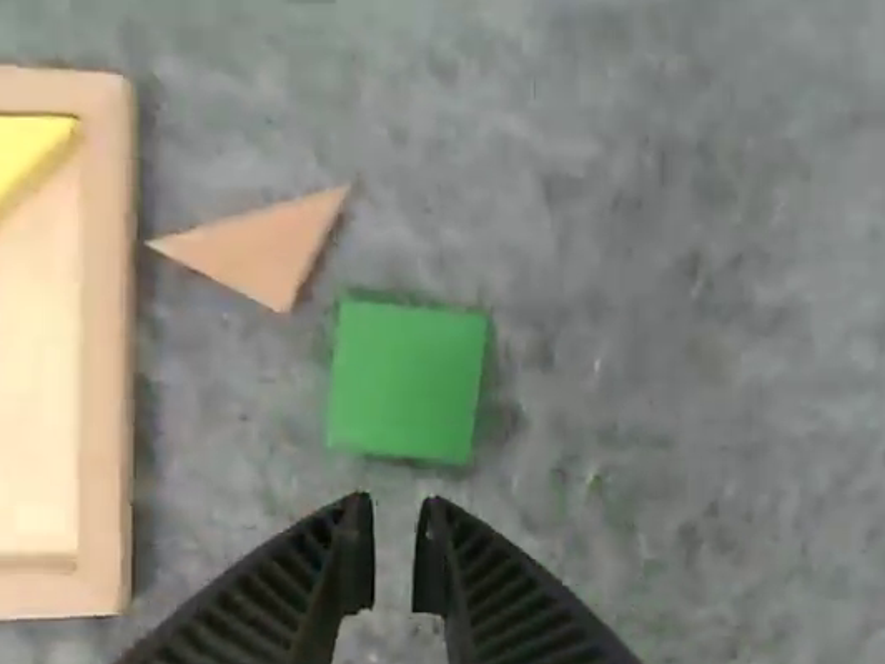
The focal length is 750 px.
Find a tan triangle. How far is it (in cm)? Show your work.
Location: (258, 245)
Edge pixels: (248, 213), (276, 312)
Apparent size = √((276 − 248)² + (312 − 213)²) = 103 px
Actual size ≈ 2.4 cm
Depth = focal length × actual size ÷ apparent size = 750 × 2.4 ÷ 103 = 17.5 cm
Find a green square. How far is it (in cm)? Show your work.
Location: (408, 378)
Edge pixels: (396, 457), (415, 305)
Apparent size = √((415 − 396)² + (457 − 305)²) = 153 px
Actual size ≈ 3.7 cm
Depth = focal length × actual size ÷ apparent size = 750 × 3.7 ÷ 153 = 18.1 cm
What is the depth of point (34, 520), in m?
0.172
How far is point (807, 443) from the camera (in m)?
0.201
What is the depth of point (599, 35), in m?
0.193
